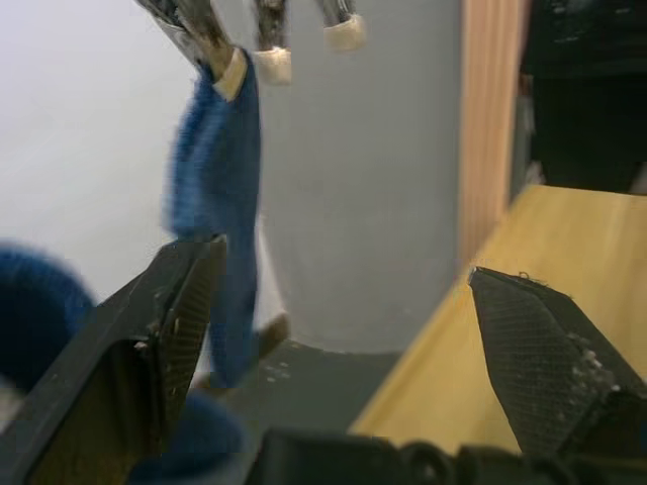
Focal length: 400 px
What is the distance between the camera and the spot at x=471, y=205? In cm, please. 45 centimeters
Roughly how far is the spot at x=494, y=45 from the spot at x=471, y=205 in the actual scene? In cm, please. 16 centimeters
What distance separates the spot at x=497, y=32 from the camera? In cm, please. 36 centimeters
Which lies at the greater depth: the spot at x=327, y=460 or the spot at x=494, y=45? The spot at x=494, y=45
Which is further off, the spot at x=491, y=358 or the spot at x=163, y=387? The spot at x=491, y=358
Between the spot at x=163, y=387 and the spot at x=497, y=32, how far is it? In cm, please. 41 centimeters
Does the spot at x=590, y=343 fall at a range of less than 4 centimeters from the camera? Nope
